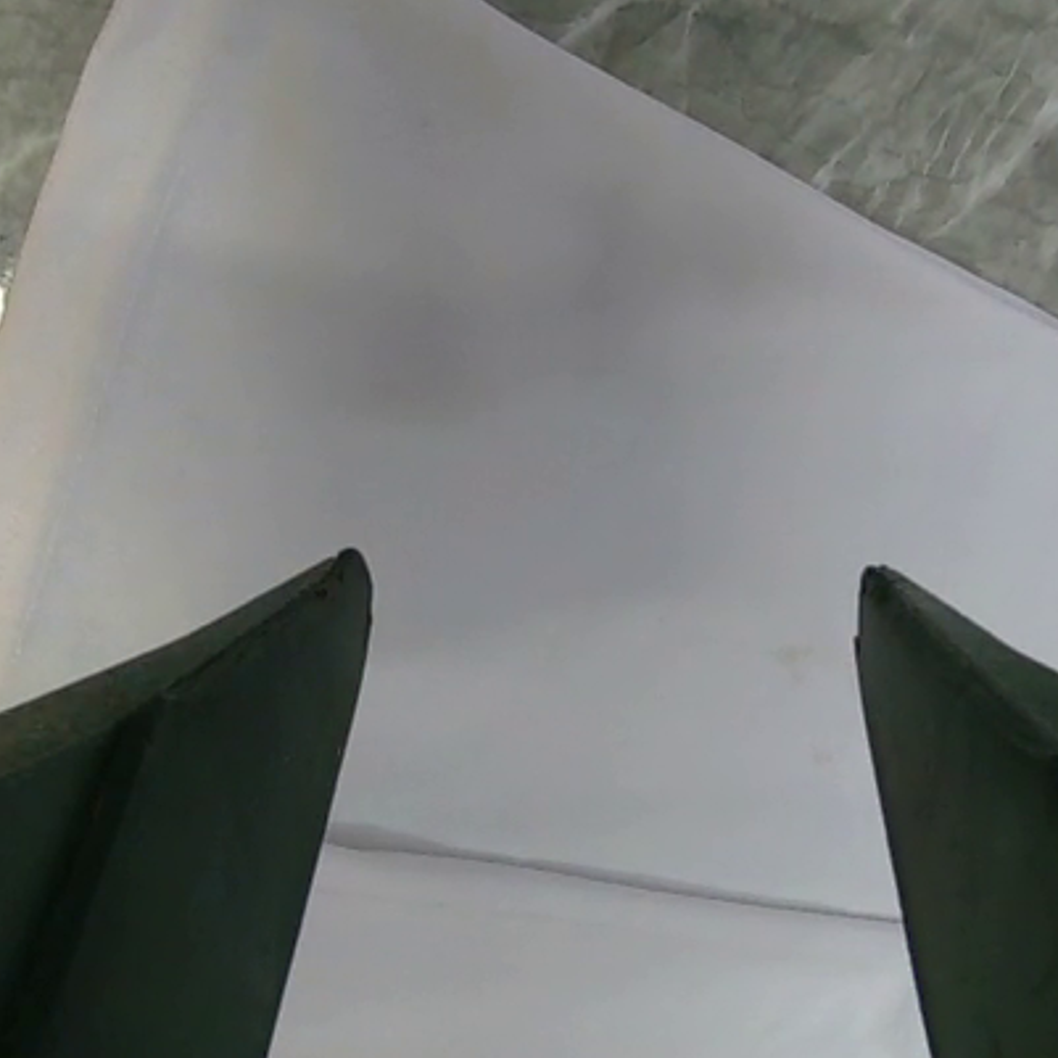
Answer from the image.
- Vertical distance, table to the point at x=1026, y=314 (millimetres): 0
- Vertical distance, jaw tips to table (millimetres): 87
